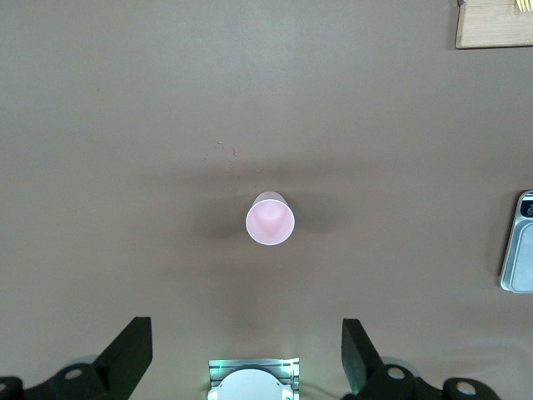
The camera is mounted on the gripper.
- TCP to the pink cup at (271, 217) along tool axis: 39 centimetres.
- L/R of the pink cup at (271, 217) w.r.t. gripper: Right.
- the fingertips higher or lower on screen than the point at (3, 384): Higher.
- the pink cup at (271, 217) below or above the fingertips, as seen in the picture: Above.
